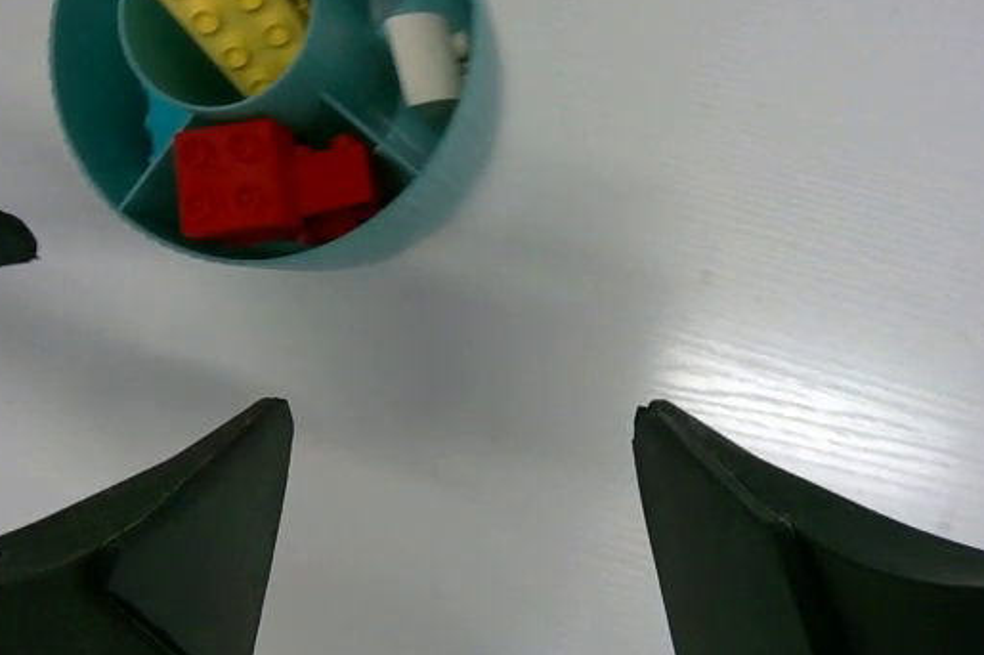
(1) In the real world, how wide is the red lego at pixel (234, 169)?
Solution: 36 millimeters
